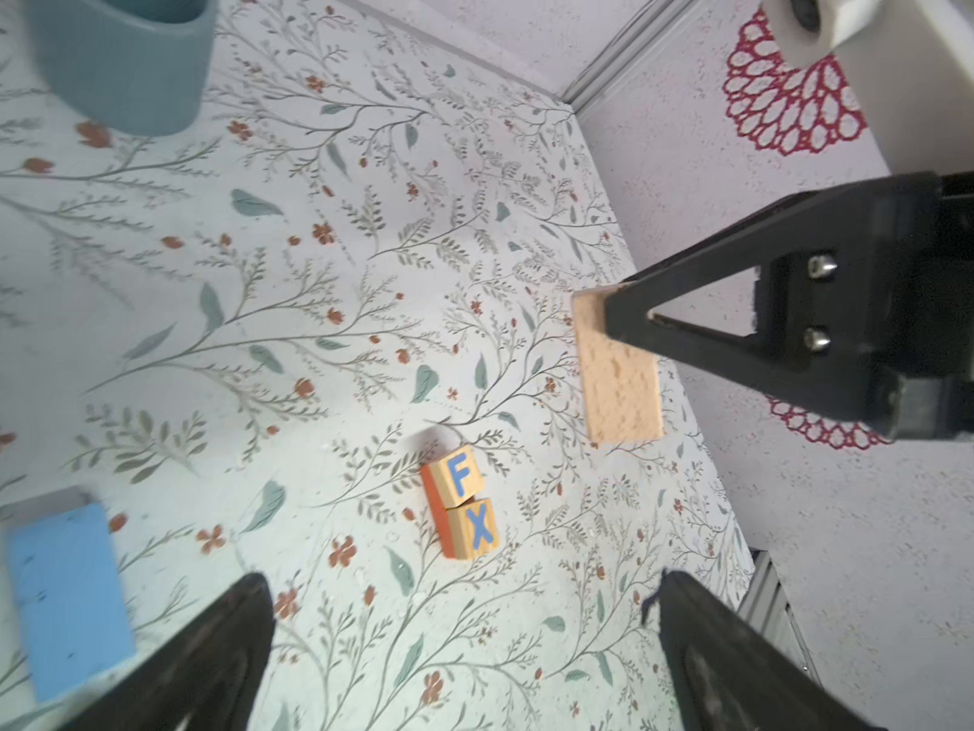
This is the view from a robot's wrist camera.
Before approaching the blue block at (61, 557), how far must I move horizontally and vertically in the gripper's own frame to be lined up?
left 0.160 metres, down 0.049 metres
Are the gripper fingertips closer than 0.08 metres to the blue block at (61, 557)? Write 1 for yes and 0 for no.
0
